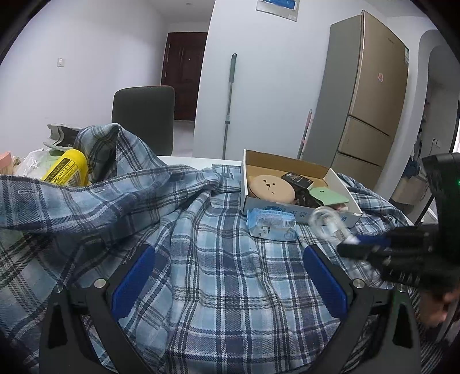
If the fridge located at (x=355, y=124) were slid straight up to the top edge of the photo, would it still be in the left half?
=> no
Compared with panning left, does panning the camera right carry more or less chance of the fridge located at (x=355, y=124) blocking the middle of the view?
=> more
